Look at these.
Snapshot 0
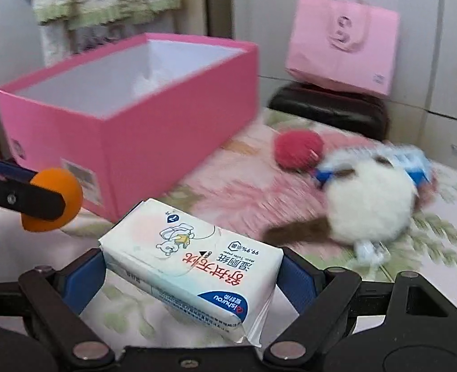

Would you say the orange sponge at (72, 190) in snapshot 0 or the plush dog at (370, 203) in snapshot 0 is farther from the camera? the plush dog
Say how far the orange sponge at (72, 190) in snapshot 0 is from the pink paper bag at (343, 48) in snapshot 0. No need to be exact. approx. 88 cm
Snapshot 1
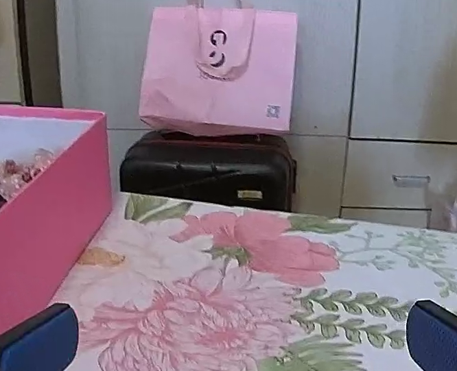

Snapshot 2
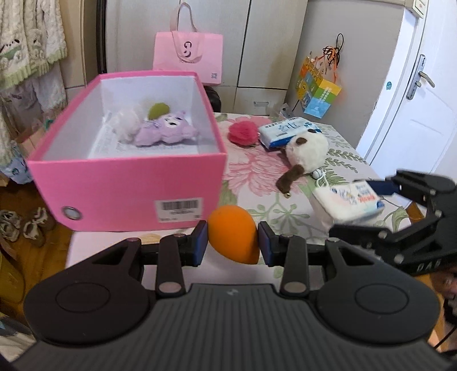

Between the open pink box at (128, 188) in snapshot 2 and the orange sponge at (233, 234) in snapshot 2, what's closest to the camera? the orange sponge
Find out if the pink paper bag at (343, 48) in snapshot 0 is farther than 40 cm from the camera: yes
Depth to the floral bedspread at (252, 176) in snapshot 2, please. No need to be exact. approx. 34 cm
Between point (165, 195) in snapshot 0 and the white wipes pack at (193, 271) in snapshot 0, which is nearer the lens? the white wipes pack at (193, 271) in snapshot 0
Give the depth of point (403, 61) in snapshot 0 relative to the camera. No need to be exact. approx. 90 cm
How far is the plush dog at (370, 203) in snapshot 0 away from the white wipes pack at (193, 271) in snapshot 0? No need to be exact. approx. 18 cm
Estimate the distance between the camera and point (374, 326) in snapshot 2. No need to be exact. approx. 4 cm
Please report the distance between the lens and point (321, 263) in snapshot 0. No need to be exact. approx. 26 cm
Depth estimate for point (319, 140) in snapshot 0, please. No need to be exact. approx. 37 cm
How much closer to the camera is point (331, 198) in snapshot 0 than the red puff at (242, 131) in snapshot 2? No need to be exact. 12 cm
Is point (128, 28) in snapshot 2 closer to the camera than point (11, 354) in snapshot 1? no
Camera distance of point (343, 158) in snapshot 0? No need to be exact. approx. 33 cm
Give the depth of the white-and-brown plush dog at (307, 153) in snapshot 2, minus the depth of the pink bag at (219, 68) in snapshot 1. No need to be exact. -70 cm
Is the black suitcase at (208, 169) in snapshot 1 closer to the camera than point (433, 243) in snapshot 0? no
